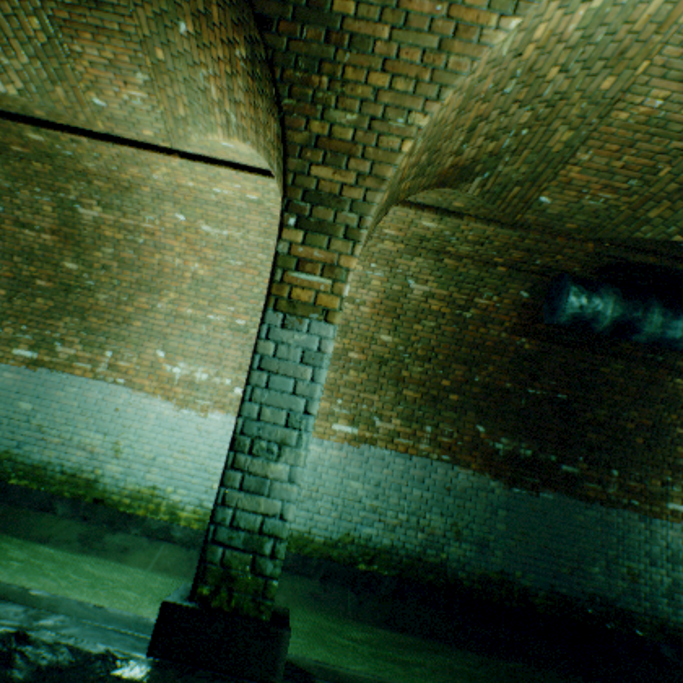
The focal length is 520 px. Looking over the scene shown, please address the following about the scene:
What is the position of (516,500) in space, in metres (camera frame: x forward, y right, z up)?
(7.95, 2.51, -2.27)

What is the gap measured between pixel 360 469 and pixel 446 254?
10.9 ft

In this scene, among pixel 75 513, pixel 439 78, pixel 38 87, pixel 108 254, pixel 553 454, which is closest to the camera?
pixel 439 78

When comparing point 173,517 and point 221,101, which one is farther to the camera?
point 173,517

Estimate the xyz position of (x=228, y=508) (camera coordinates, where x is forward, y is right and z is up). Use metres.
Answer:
(2.76, -0.60, -0.86)

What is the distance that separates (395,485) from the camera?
781 cm

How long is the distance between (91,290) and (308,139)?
589cm

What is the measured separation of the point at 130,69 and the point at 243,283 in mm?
3480

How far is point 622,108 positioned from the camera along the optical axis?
4.35 meters

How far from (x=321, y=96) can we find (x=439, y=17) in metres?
0.86

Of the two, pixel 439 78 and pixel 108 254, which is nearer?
pixel 439 78

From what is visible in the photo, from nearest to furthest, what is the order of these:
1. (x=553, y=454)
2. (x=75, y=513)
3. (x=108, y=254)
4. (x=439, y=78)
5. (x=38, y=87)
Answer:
(x=439, y=78) < (x=38, y=87) < (x=75, y=513) < (x=108, y=254) < (x=553, y=454)

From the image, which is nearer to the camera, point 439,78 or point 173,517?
point 439,78

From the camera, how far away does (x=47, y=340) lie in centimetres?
776

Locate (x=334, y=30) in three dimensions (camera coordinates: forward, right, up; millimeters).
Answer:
(3146, -52, 1972)

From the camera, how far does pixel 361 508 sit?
7.67 meters

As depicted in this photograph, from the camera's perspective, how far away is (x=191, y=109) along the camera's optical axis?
5108 millimetres

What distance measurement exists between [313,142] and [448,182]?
1951 mm

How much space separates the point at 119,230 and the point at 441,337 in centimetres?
509

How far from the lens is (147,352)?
310 inches

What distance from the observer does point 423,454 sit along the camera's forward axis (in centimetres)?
797

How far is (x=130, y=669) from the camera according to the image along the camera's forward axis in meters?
2.30

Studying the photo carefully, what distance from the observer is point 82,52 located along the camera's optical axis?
4.77m
